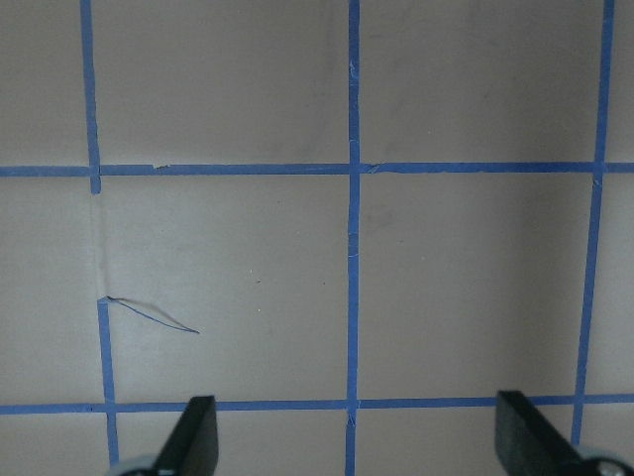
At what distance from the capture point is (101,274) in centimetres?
45.0

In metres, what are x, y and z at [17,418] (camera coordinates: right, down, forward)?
(-0.309, 0.185, 0.468)

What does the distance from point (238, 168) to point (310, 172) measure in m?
0.069

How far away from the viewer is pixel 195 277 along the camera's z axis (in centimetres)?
45.3

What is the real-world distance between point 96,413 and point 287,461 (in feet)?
0.664

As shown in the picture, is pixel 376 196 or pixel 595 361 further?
pixel 595 361

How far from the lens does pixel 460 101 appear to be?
0.435 meters

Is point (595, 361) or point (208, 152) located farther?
point (595, 361)

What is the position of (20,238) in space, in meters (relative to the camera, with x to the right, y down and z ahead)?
(-0.288, 0.000, 0.443)

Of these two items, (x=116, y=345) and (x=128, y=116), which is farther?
(x=116, y=345)

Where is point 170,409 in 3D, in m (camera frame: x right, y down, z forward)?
(-0.152, 0.175, 0.471)

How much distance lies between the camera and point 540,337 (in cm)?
47.1

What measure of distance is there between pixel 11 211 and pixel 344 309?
33.5 centimetres

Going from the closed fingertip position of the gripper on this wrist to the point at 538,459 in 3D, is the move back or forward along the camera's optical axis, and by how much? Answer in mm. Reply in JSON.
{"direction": "back", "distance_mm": 44}

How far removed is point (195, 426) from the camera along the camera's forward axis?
0.124 metres

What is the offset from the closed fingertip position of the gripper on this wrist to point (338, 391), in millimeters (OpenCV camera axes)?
(8, 99, 313)

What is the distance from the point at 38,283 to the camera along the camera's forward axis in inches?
17.70

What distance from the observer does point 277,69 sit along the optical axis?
1.401 feet

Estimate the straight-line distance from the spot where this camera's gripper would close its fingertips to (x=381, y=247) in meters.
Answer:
0.301

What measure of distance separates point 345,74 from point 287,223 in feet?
0.490

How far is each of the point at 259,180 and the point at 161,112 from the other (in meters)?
0.109

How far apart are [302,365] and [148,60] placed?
327mm

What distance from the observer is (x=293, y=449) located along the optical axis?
1.577ft

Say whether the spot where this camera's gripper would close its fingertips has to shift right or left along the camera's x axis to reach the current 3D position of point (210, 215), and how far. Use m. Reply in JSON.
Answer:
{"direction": "left", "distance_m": 0.116}

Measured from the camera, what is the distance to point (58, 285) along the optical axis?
0.450 meters
